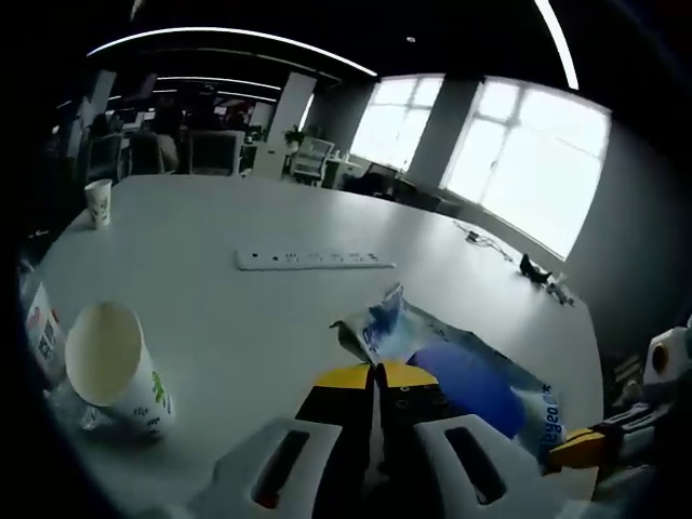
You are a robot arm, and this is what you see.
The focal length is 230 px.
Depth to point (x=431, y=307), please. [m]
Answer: 0.365
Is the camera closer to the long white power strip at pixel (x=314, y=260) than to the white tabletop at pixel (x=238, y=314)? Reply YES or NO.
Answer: NO
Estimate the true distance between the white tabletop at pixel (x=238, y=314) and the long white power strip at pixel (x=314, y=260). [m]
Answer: 0.173
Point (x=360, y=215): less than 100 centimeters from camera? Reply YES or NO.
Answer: YES
